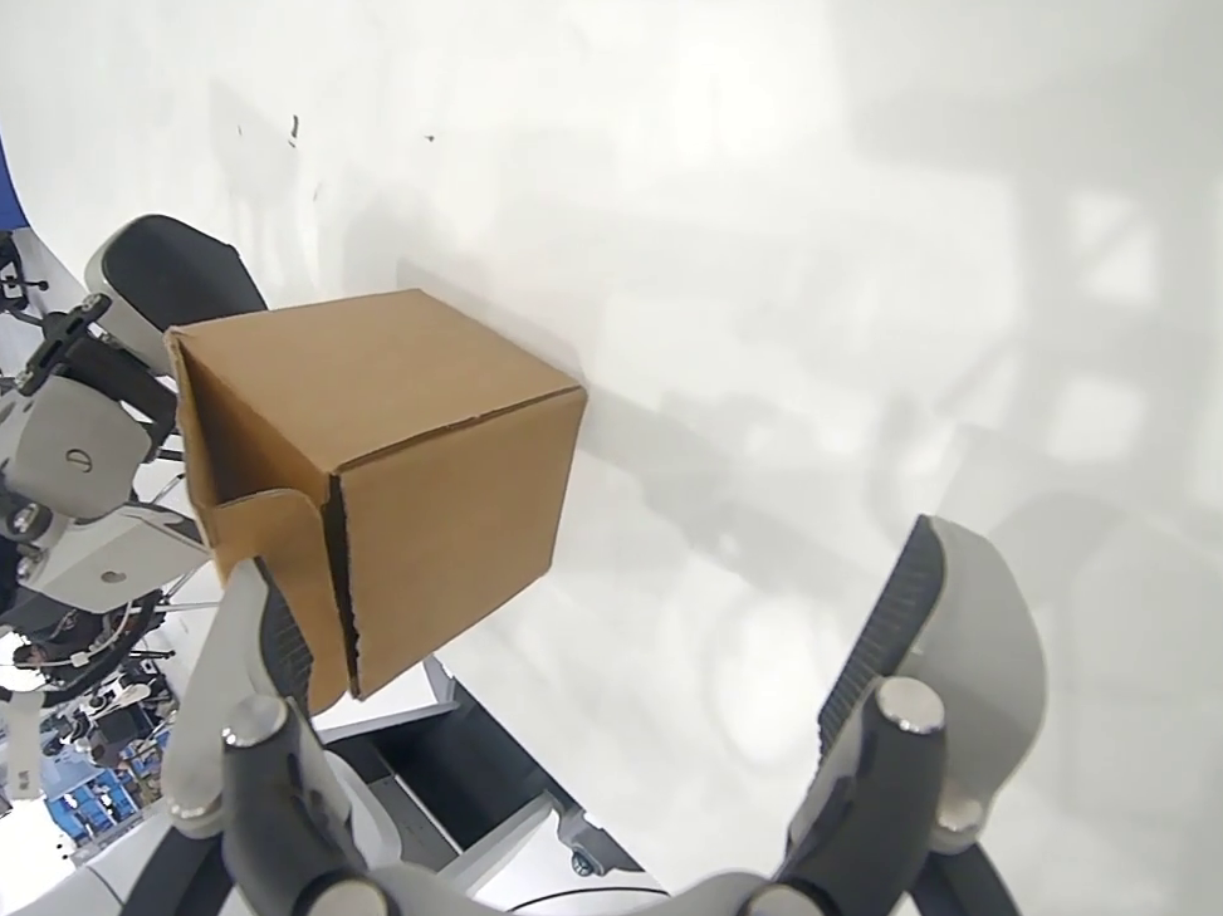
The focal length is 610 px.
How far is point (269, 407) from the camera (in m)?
0.13
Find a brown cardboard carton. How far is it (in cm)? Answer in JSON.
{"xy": [378, 446], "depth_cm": 12.6}
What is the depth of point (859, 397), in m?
0.13
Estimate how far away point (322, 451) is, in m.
0.12
